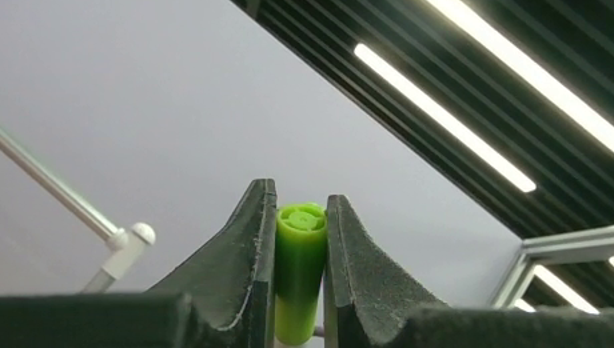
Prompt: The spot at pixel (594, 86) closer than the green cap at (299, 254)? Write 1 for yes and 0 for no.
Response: 0

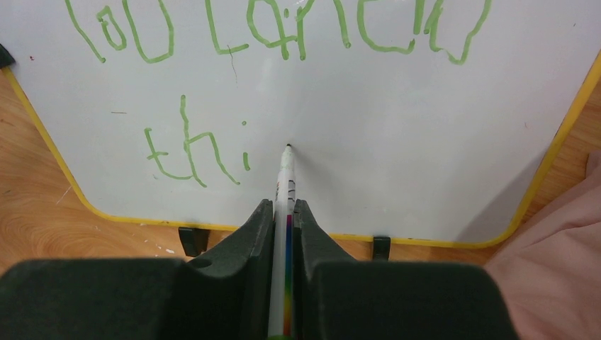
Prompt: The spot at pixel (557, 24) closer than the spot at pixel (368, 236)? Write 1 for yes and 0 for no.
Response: 1

